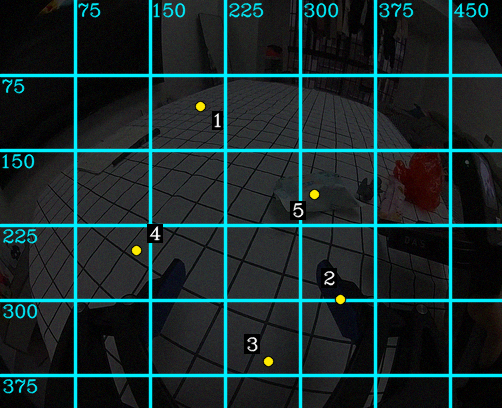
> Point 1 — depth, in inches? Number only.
19.9
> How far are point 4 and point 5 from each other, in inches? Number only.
7.6
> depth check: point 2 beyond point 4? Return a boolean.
False
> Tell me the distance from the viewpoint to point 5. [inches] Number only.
7.4
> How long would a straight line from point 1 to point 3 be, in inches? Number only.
23.7
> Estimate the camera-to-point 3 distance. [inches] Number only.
4.4
